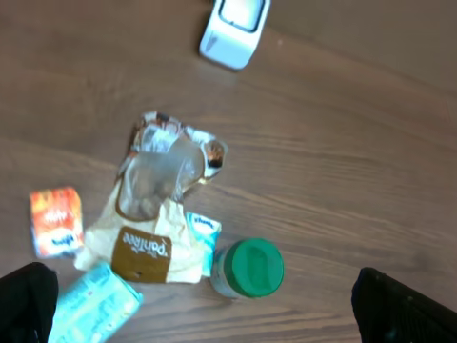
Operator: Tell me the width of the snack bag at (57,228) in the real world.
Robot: Side to side, the width of the snack bag at (57,228) is about 2.1 in.
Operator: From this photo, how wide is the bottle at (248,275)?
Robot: A gripper closing on the bottle at (248,275) needs an opening of about 3.4 in.
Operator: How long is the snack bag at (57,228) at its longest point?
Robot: The estimate for the length of the snack bag at (57,228) is 3.0 in.
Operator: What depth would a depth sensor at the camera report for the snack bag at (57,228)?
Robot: In camera coordinates, the snack bag at (57,228) has a depth of 13.9 in.
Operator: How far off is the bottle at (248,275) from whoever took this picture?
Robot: The bottle at (248,275) has a depth from the camera of 13.6 in.
